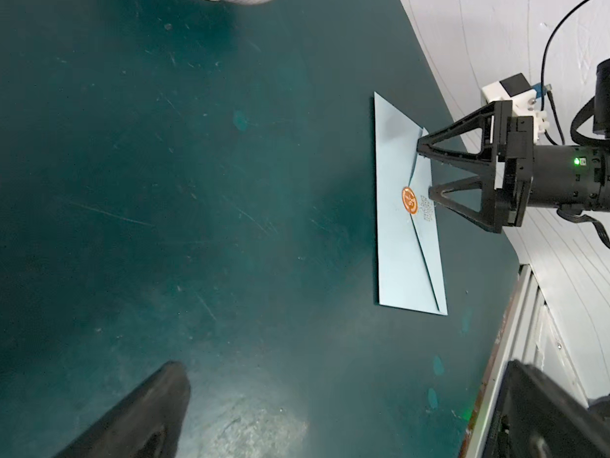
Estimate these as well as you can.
If you cut the photo in half but wanted to keep the envelope at (409, 247), which half would you throw away, left or right?
Options: left | right
left
If the gripper must move toward the envelope at (409, 247), should it shift right or left in this view?
Options: left | right
right
